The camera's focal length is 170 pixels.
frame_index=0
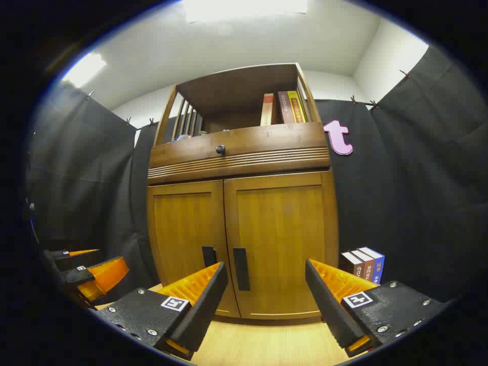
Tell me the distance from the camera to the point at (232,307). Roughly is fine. ~37 cm.
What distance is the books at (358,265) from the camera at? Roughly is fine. ~37 cm.
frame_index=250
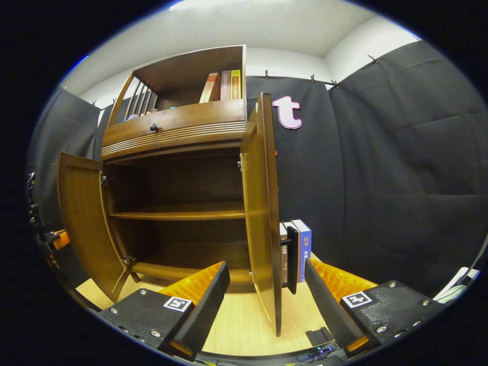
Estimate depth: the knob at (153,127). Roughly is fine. ~44 cm.
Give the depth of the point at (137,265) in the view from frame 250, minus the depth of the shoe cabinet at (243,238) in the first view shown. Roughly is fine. 12 cm.
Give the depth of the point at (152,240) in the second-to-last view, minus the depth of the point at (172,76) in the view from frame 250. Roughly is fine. -21 cm.
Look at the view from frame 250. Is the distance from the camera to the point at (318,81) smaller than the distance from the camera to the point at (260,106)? No.
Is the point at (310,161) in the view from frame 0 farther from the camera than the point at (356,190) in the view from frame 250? No.
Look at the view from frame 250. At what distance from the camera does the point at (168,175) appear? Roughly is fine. ~81 cm.
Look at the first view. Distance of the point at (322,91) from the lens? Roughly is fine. ~145 cm.
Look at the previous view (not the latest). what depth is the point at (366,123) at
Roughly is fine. ~89 cm.
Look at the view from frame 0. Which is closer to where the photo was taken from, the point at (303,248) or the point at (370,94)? The point at (303,248).
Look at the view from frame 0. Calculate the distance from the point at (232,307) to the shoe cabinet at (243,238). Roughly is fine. ~29 cm.
